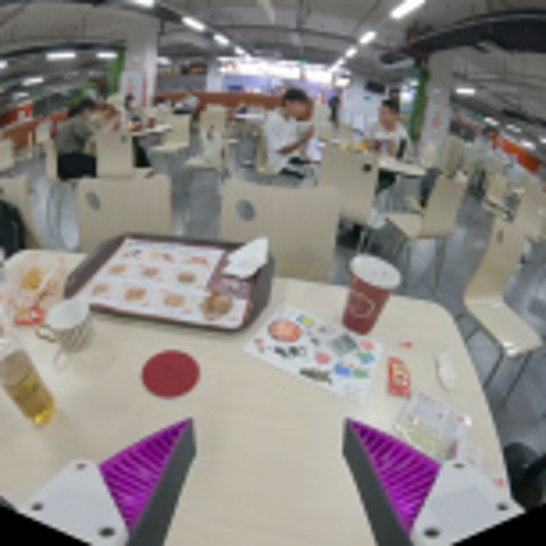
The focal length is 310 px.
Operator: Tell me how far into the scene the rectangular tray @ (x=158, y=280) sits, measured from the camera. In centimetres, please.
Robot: 61.6
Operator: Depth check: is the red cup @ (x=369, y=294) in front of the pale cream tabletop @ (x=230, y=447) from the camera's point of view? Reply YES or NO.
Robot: NO
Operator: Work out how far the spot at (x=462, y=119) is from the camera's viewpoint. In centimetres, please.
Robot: 542.5
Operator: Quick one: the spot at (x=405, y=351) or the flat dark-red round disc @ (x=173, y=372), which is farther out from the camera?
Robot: spot at (x=405, y=351)
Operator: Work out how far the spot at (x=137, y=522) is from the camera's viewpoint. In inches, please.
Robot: 2.2
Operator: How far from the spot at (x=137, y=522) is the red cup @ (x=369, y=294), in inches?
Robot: 19.1
